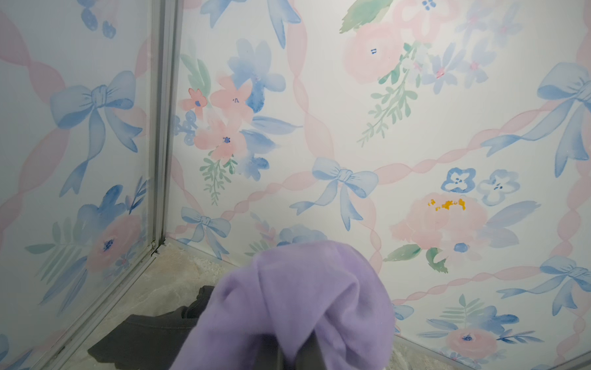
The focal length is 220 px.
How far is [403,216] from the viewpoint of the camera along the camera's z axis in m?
0.514

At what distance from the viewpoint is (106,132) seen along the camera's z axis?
1.168 ft

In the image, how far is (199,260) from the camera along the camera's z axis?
610mm

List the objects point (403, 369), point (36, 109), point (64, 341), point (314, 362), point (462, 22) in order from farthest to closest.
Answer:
1. point (403, 369)
2. point (64, 341)
3. point (462, 22)
4. point (36, 109)
5. point (314, 362)

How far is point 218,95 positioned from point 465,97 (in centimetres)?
45.1

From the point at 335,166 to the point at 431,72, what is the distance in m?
0.222

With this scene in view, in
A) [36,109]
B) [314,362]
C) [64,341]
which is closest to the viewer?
[314,362]

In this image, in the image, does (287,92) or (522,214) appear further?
(522,214)

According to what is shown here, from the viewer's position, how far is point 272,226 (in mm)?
575

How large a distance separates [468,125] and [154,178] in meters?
0.663

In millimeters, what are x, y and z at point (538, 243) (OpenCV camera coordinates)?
(524, 118, 495)

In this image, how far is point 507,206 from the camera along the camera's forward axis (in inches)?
18.49

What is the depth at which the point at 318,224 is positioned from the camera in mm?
554

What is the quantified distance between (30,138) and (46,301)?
0.278 meters

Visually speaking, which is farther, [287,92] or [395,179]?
[395,179]

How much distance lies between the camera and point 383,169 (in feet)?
1.546

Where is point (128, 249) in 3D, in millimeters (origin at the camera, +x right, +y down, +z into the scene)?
(-422, 152, 539)

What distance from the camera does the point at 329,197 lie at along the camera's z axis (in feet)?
1.697

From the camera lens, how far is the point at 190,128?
479 millimetres

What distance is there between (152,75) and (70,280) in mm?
386

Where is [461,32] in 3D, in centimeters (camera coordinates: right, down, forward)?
(25.8, -22.1, 35.7)

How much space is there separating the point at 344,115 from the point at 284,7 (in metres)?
0.195

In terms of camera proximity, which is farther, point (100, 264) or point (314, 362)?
point (100, 264)
